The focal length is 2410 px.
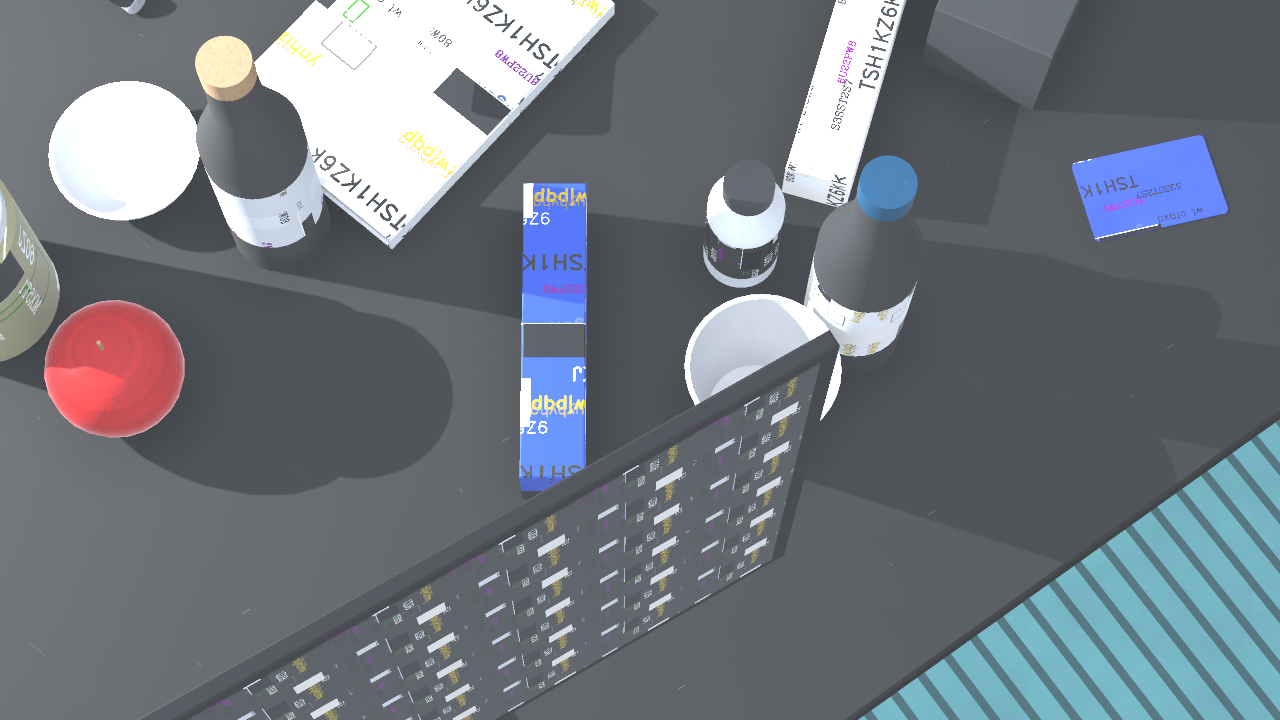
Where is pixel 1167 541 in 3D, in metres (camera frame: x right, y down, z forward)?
(0.510, 0.175, 2.334)

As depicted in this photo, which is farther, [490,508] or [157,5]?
[157,5]

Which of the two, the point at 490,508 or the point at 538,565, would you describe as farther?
the point at 490,508

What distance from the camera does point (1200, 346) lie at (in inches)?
57.74

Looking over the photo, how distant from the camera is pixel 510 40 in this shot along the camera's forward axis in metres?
1.512

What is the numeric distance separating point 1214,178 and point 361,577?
0.580m

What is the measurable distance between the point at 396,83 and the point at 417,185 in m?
0.070

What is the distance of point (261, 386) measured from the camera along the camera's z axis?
4.767 feet

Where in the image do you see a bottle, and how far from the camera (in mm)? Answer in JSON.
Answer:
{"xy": [868, 266], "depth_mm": 1307}

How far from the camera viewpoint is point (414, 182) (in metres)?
1.481

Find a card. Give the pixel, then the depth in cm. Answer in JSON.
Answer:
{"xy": [1149, 188], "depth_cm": 149.9}

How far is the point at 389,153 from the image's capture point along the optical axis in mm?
1487

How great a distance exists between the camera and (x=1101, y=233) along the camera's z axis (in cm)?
148.9

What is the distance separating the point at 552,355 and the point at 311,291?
6.53 inches

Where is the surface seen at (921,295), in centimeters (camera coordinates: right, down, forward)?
(17.2, -3.9, 147.6)

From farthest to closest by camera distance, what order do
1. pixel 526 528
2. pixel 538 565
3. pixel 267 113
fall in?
pixel 267 113, pixel 538 565, pixel 526 528

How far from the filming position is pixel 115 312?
4.579 ft

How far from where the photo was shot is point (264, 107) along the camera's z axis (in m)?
1.312

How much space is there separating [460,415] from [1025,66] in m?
0.403
